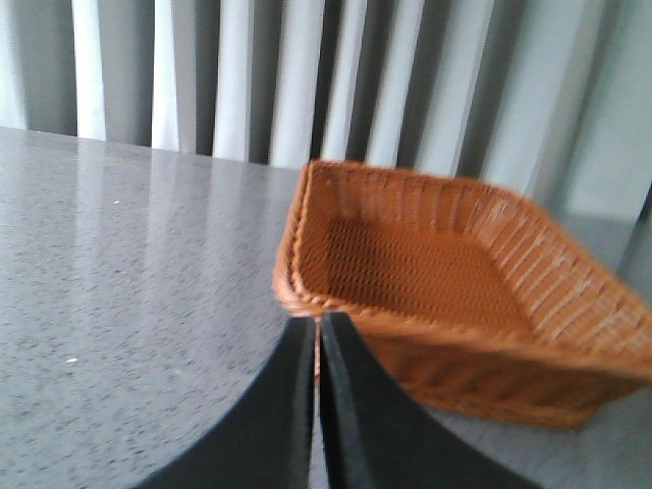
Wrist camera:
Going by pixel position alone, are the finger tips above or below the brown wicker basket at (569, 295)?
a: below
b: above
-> a
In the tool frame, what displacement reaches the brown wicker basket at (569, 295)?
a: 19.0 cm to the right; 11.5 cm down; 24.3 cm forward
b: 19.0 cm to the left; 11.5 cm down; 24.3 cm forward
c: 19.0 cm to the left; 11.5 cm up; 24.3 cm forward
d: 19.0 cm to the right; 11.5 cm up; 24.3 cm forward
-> a
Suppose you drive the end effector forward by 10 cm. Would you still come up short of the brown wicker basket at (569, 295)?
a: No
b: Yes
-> b
